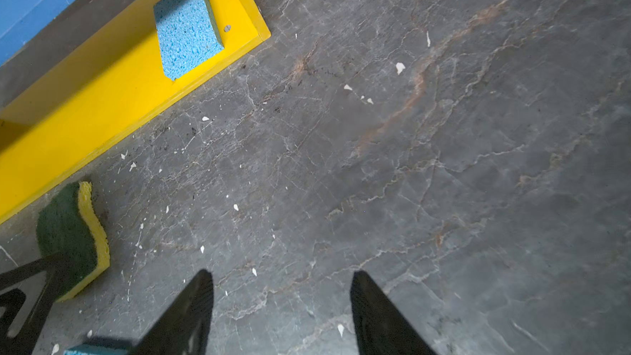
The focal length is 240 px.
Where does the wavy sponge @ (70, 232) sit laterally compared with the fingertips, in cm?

24.2 cm left

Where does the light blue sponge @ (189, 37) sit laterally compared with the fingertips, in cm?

11.6 cm left

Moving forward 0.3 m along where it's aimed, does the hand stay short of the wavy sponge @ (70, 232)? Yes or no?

No

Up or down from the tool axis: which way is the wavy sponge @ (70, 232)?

Down

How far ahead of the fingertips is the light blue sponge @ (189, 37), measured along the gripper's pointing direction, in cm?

24.3 cm

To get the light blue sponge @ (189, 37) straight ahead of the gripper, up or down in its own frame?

Up

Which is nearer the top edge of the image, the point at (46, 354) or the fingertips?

The fingertips

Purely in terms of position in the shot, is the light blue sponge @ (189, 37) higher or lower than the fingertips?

Higher

